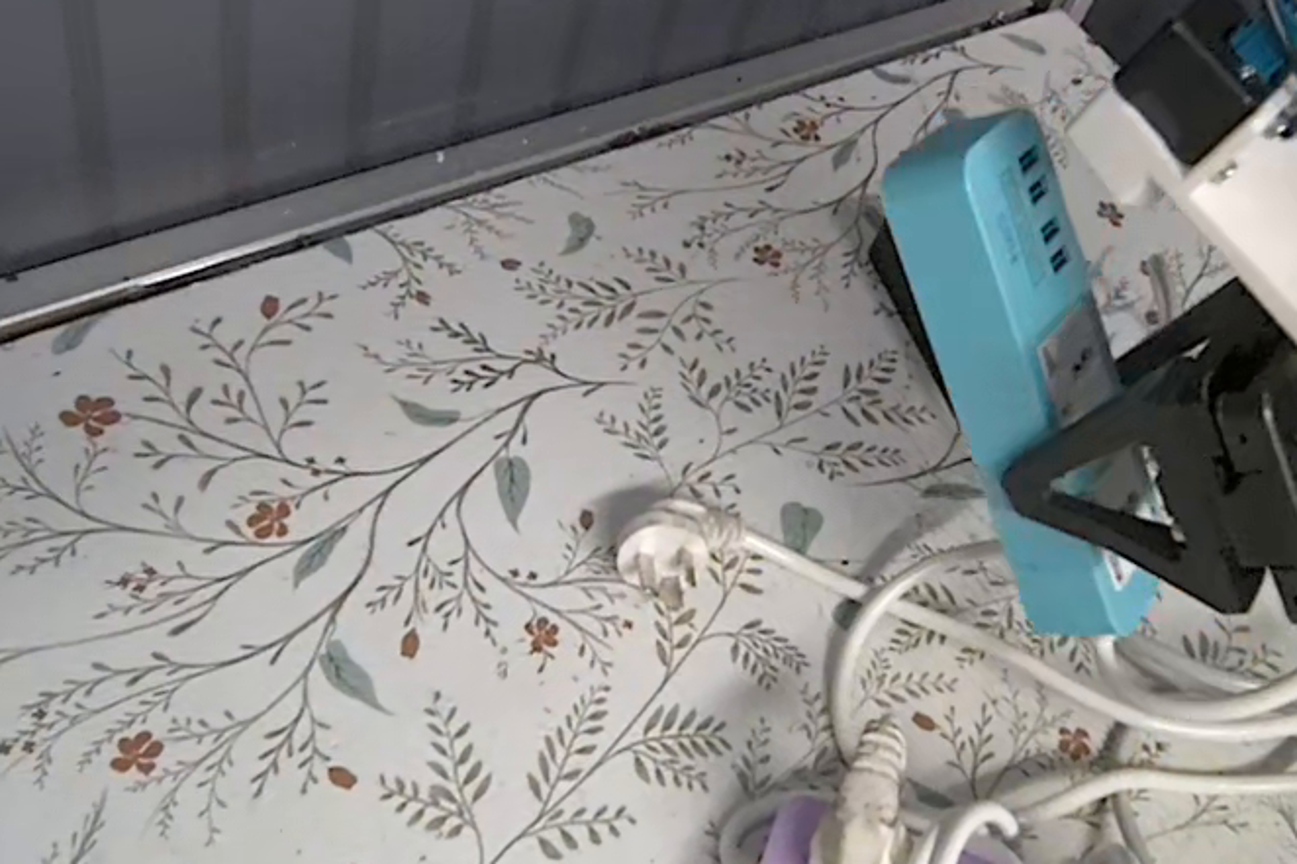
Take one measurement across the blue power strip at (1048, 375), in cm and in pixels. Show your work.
Actual size ~ 5.2 cm
Endpoints: (955, 406), (1109, 355)
Size in pixels = sqrt((1109 - 955)**2 + (406 - 355)**2) = 162 px
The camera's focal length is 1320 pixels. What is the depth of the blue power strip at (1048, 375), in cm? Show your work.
Distance from the camera = focal length * actual size / size in pixels = 1320 * 5.2 / 162 = 42.4 cm
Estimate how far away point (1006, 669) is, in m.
0.533
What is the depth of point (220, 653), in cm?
44.8
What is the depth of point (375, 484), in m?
0.501
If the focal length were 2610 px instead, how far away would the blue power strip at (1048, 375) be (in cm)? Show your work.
Distance from the camera = focal length * actual size / size in pixels = 2610 * 5.2 / 162 = 83.8 cm
